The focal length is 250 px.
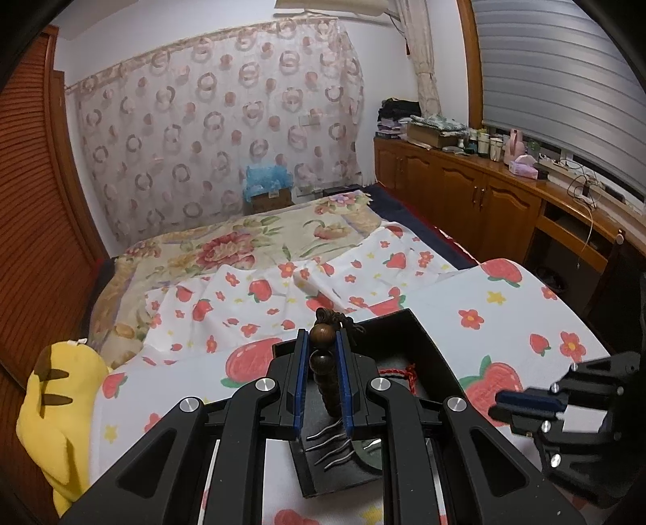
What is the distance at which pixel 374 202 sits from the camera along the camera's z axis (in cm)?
125.5

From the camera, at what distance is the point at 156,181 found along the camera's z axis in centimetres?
149.5

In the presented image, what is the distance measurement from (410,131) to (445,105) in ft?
1.544

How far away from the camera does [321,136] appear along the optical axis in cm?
178.0

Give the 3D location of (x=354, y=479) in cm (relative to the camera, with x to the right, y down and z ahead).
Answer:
(2.6, 16.4, 14.8)

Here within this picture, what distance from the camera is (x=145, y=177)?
4.709 feet

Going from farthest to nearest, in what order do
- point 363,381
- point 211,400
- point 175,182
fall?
point 175,182, point 211,400, point 363,381

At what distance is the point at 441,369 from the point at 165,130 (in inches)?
80.12

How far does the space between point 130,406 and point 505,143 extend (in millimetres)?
1910

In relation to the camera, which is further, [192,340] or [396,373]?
[192,340]

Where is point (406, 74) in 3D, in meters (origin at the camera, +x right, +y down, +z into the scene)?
(0.753, -1.799, 1.594)

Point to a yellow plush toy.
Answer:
(56, 408)

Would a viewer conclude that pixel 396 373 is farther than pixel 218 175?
No

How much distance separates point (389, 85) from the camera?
1.650 metres

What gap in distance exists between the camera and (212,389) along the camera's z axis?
8.86 inches

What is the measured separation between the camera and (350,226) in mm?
1088

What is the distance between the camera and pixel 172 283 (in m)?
0.844

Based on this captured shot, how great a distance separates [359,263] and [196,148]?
1.557m
